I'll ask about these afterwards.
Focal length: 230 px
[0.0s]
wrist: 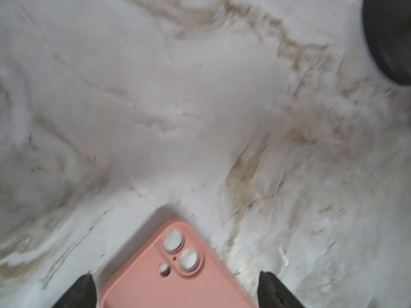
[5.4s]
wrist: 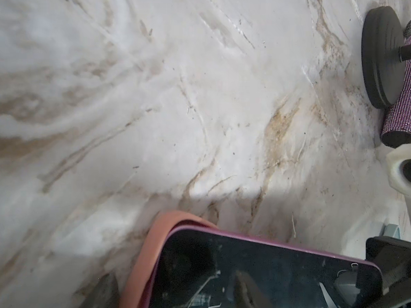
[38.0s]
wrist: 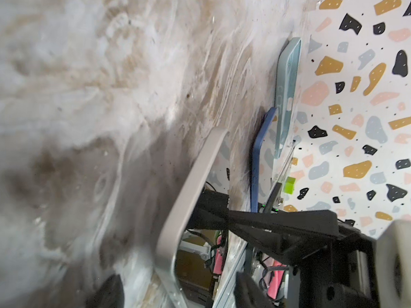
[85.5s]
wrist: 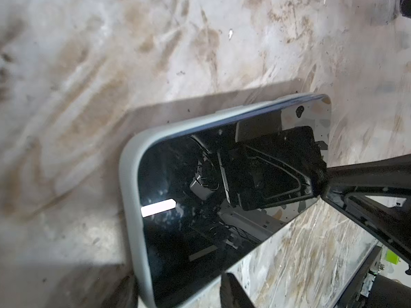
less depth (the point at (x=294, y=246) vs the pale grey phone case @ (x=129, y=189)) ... pale grey phone case @ (x=129, y=189)
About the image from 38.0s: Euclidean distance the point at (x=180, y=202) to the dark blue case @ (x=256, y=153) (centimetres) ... 15.7
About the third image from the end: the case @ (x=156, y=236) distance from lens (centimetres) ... 9.8
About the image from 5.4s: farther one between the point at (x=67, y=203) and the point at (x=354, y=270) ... point at (x=354, y=270)
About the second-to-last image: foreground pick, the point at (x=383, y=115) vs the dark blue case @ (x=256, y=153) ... dark blue case @ (x=256, y=153)
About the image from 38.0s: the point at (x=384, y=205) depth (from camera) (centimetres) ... 65.3
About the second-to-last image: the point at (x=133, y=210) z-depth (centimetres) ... 9.4
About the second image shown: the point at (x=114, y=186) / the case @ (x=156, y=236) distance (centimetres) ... 2.7
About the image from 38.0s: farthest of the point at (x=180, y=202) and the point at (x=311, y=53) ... point at (x=311, y=53)
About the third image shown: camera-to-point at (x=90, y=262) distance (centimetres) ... 7.8
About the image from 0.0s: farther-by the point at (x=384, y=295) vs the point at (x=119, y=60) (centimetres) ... 9.9
